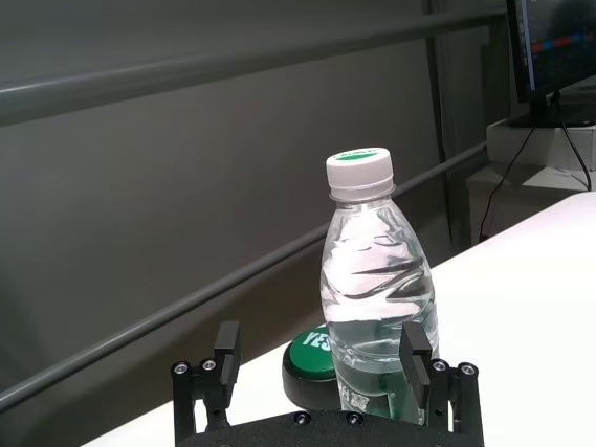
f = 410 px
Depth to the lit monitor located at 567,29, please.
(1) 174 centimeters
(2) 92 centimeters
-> 2
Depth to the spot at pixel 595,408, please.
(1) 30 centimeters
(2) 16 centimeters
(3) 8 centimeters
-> 1
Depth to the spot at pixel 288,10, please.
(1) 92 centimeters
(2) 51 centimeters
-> 1
